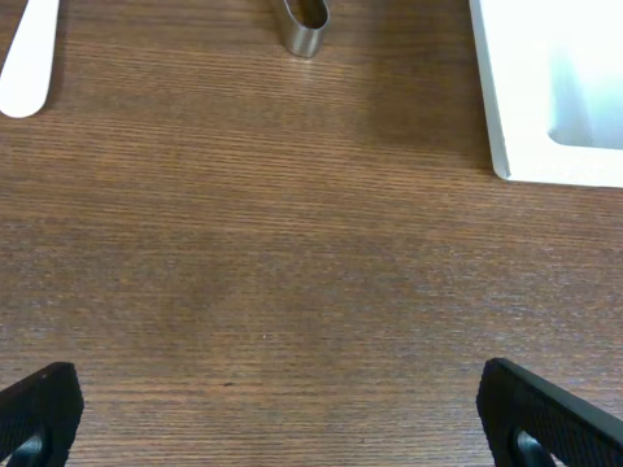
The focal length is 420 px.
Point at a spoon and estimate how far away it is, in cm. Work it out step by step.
Location: (24, 84)
Endpoints: (9, 51), (52, 63)
Size in the image = sqrt((52 - 9)**2 + (63 - 51)**2) = 45 px
Real size ~ 2.1 cm
Distance = focal length * real size / size in the image = 420 * 2.1 / 45 = 19.6 cm
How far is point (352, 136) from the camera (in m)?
0.20
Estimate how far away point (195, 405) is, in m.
0.16
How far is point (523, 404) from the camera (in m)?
0.08
